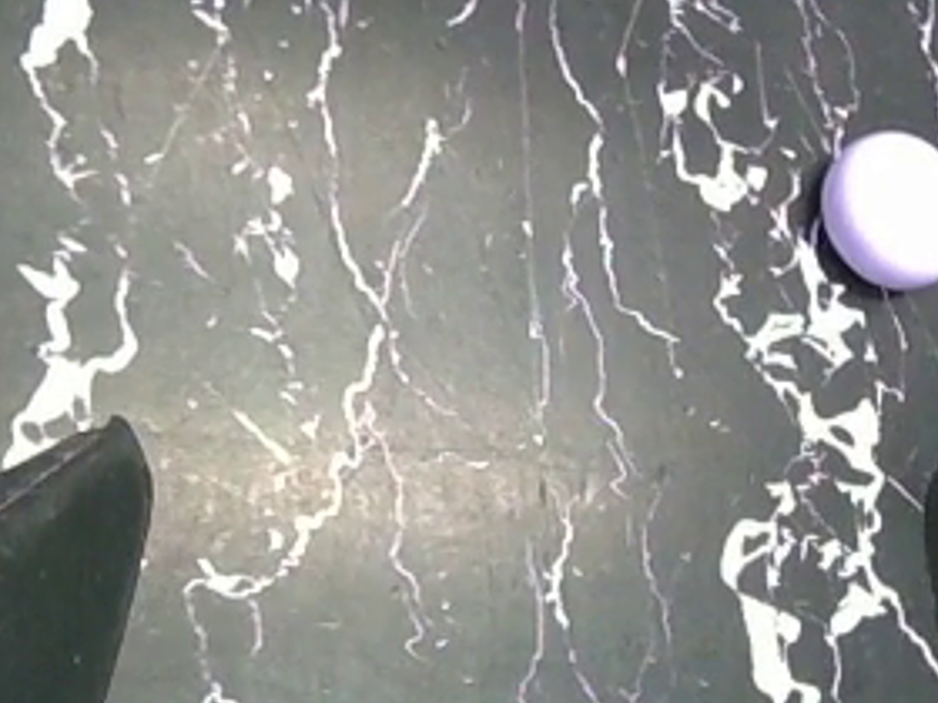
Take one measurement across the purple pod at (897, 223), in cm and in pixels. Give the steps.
Real size ≈ 5.0 cm
Edges: (875, 131), (914, 290)
Size in the image = sqrt((914 - 875)^2 + (290 - 131)^2) = 164 px
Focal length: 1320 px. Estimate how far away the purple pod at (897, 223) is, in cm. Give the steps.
Distance = focal length * real size / size in the image = 1320 * 5.0 / 164 = 40.2 cm
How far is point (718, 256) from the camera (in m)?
0.388
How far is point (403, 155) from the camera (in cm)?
35.8
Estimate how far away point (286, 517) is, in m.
0.320
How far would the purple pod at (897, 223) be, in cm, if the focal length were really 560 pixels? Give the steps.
Distance = focal length * real size / size in the image = 560 * 5.0 / 164 = 17.1 cm
